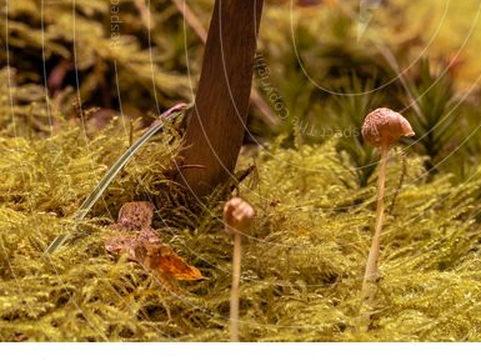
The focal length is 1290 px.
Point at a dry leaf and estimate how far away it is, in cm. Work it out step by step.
Location: (148, 244)
Endpoints: (118, 215), (190, 280)
Size in pixels = √((190 - 118)² + (280 - 215)²) = 97 px
Actual size ≈ 2.0 cm
Depth = focal length × actual size / size in pixels = 1290 × 2.0 / 97 = 26.6 cm
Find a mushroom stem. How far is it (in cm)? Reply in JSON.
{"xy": [224, 75], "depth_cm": 27.2}
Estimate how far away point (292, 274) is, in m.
0.267
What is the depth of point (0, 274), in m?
0.255
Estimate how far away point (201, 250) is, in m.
0.267
